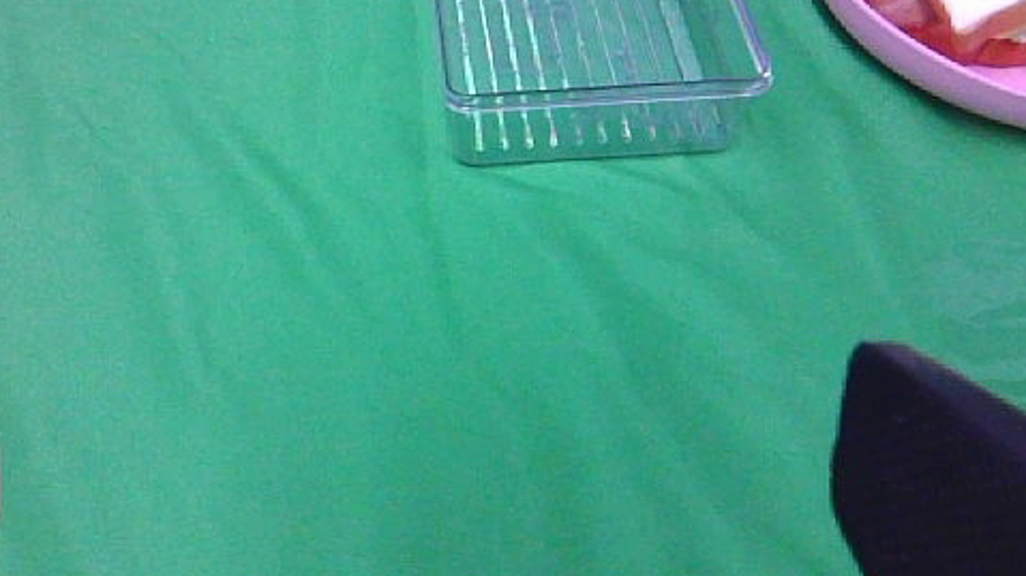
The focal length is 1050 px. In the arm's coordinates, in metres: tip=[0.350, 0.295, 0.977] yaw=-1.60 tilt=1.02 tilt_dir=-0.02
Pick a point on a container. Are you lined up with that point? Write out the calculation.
Container: pixel (596, 33)
Where the gripper would land if lowered straight down: below the image
Gap right in the image: about 0.089 m
Gap up in the image: about 0.306 m
Image right, in the arm's axes = (cos(yaw), sin(yaw)) = (cos(-1.60), sin(-1.60)) = (-0.029, -1.000)
Image up, in the arm's axes = (-sin(yaw), cos(yaw)) = (1.000, -0.029)
Move = gap right * image right + gap up * image up = 0.089 * (-0.029, -1.000) + 0.306 * (1.000, -0.029) = (0.303, -0.098) m
Target = tip + move = (0.350, 0.295) + (0.303, -0.098) = (0.653, 0.197) m
Distance to move = sqrt(0.303^2 + (-0.098)^2) = 0.318 m
Lined up (within 0.02 m)? 0.318 >= 0.02, so no
